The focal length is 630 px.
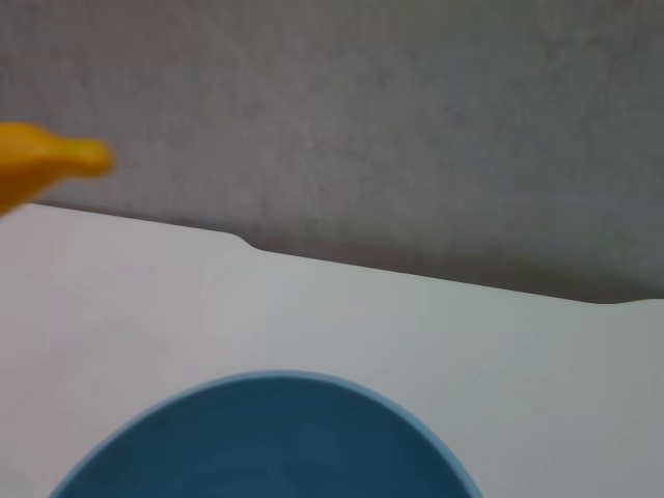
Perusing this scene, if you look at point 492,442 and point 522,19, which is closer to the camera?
point 492,442

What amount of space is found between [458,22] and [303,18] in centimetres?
13.2

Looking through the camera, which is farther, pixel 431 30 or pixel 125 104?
pixel 125 104

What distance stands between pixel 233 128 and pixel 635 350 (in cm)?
40.3

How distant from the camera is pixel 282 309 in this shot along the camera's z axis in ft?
1.780

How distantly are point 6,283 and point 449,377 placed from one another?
1.425ft

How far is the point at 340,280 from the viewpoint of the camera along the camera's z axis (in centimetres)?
57.8

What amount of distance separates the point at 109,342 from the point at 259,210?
0.687 ft

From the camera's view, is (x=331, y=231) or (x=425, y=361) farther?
(x=331, y=231)

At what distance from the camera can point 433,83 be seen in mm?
515

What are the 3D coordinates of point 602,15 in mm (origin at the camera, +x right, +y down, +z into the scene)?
(185, -165, 445)

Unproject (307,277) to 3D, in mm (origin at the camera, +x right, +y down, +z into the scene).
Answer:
(-29, 25, 587)

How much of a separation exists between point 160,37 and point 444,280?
13.81 inches

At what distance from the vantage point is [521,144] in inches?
20.12

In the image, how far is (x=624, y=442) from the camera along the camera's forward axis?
0.388 metres

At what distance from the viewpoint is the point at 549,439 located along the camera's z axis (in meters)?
0.394

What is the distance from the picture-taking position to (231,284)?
1.918ft

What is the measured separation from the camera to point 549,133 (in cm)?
49.8

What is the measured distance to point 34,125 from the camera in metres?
0.720

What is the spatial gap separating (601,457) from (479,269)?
0.232 metres

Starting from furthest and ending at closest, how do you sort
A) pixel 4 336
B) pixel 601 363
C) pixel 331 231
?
pixel 331 231, pixel 4 336, pixel 601 363

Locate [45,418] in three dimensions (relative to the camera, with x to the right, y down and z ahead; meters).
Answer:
(-0.202, 0.116, 0.436)

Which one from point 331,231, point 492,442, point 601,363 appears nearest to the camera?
point 492,442
